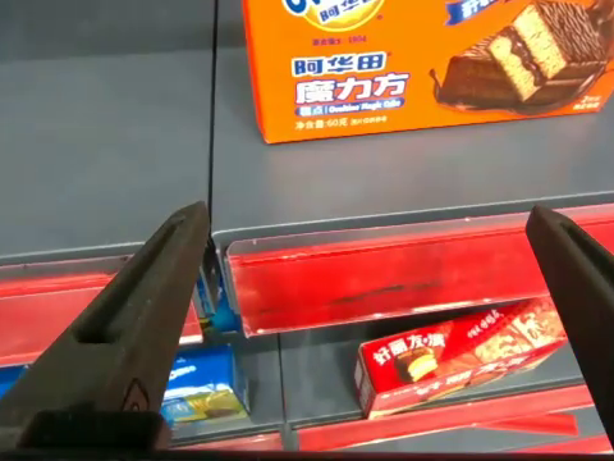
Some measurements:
the red price rail at column 471, row 261 distance from lens: 0.185 m
the red price rail at column 471, row 261 distance from the orange box at column 447, row 64: 0.090 m
deeper object, the point at column 610, row 406 vs the point at column 346, row 233: the point at column 346, row 233
sensor-to-orange box at column 447, row 64 distance: 0.183 m
camera range to the point at column 265, row 126: 0.198 m
depth at the point at column 206, row 159: 0.206 m
the point at column 548, row 332 minus the point at column 489, row 195 depth: 0.285 m
spatial distance the point at column 548, row 332 to the point at column 399, row 194: 0.398 m
